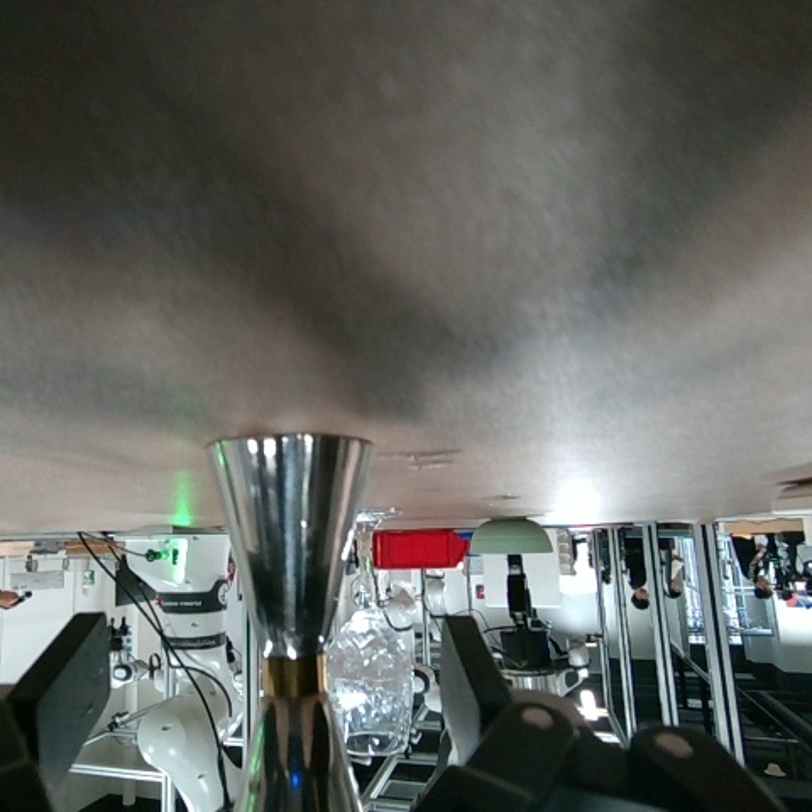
Operator: Is the gap between the fingertips and the metal jigger smaller than 2 centimeters? Reply YES or NO.
Robot: NO
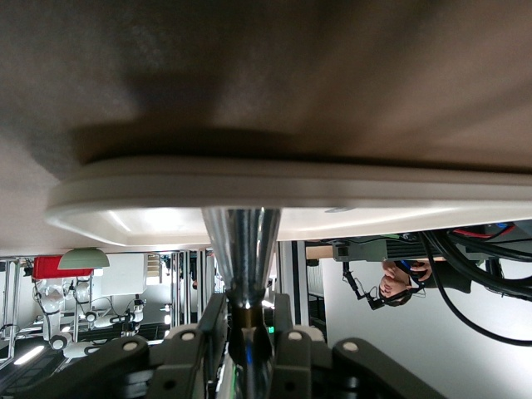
Operator: Is the gap between the fingertips and the metal jigger smaller than 4 centimeters? Reply YES or NO.
Robot: NO
